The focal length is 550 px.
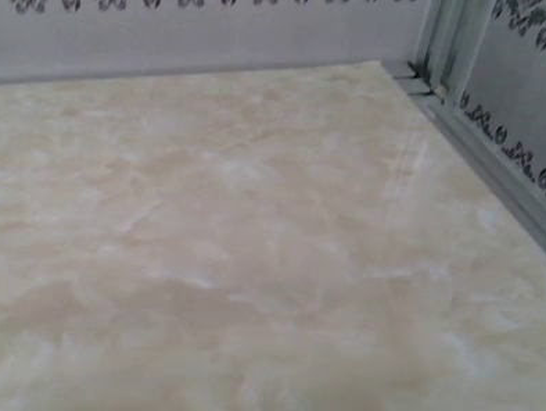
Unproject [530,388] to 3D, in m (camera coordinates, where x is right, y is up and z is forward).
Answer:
(0.109, -0.078, 0.233)

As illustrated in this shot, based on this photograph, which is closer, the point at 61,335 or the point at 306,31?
the point at 61,335

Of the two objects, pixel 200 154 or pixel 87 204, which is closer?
pixel 87 204

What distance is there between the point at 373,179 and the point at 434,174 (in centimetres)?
4.3

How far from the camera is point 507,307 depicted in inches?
10.61

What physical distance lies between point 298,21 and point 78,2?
7.17 inches

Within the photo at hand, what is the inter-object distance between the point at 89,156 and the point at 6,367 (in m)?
0.15

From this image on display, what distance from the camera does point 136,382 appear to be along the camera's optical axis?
20.8 cm

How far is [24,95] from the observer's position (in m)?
0.38

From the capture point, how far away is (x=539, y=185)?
43.1cm

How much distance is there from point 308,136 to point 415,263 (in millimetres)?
126

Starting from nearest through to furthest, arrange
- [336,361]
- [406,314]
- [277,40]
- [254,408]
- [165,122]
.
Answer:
1. [254,408]
2. [336,361]
3. [406,314]
4. [165,122]
5. [277,40]

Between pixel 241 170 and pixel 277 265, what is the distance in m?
0.08

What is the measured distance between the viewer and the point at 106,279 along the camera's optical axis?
0.819 ft

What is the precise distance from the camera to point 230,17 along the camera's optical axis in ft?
1.54

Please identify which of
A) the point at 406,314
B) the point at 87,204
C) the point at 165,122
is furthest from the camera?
the point at 165,122

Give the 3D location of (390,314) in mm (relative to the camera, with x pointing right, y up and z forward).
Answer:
(54, -51, 254)

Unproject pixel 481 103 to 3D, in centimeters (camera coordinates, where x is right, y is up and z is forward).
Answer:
(17.9, 8.6, 49.4)

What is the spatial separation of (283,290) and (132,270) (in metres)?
0.07

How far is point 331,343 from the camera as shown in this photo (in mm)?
236

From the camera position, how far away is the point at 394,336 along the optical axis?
243 millimetres

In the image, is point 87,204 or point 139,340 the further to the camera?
point 87,204

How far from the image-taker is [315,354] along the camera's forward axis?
23.0cm
